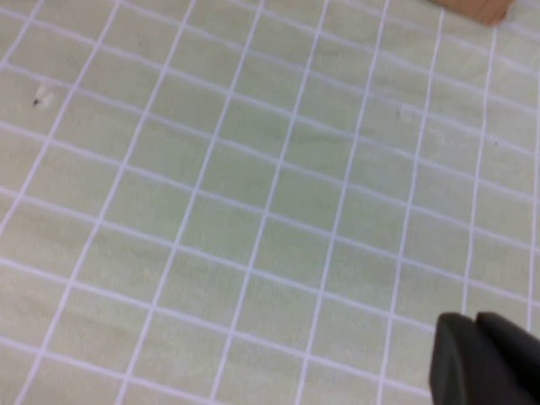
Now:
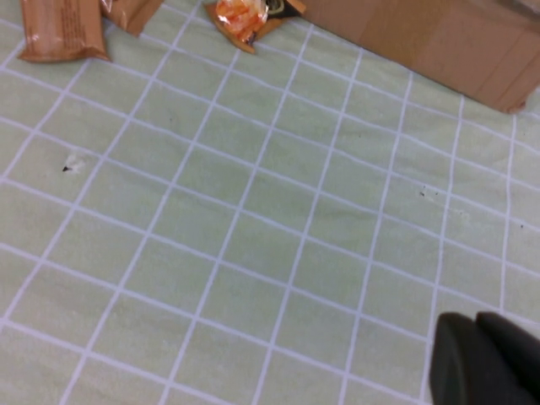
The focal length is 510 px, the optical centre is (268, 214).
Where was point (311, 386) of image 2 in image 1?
[288, 304]
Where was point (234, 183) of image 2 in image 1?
[209, 110]
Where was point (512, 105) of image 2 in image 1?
[492, 17]
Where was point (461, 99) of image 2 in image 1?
[441, 12]
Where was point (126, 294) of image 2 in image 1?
[106, 225]
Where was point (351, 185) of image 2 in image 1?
[327, 108]
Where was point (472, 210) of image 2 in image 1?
[448, 129]
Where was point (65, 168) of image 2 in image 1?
[35, 101]
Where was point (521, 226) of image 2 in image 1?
[496, 143]
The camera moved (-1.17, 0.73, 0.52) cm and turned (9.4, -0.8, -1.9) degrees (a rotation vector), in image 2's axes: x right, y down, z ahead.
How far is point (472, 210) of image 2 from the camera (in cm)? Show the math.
In image 1: (448, 129)
Lens distortion: small
Corrected for the turn = (448, 129) rotated by (-9.4, 0.8, 1.9) degrees = (455, 219)
Disparity in x = 455 − 472 = -17 px
Pixels from centre = 455 − 268 = 187 px
Depth = (focal length × move right − pixels from centre × move ahead) ÷ disparity = (510 × (-1.17) − 187 × 0.52) ÷ (-17) = (-596.7 − 97.24) ÷ (-17) = -693.94 ÷ (-17) = 40.8 cm
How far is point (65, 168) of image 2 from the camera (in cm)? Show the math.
In image 1: (35, 101)
Lens distortion: small
Corrected for the turn = (35, 101) rotated by (-9.4, 0.8, 1.9) degrees = (51, 180)
Disparity in x = 51 − 65 = -14 px
Pixels from centre = 51 − 268 = -217 px
Depth = (focal length × move right − pixels from centre × move ahead) ÷ disparity = (510 × (-1.17) − (-217) × 0.52) ÷ (-14) = (-596.7 − (-112.84)) ÷ (-14) = -483.86 ÷ (-14) = 34.6 cm
